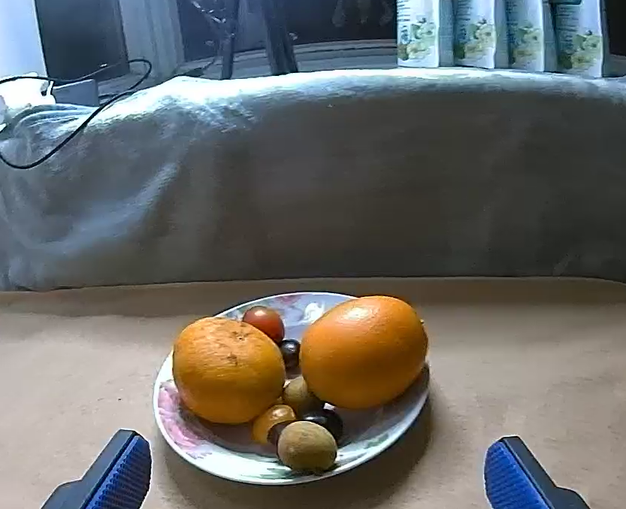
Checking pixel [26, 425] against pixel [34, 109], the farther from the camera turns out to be pixel [34, 109].
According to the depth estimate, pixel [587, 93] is 0.307 metres from the camera.
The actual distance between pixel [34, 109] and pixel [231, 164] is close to 0.229 metres.
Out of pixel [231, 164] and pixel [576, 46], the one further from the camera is pixel [576, 46].
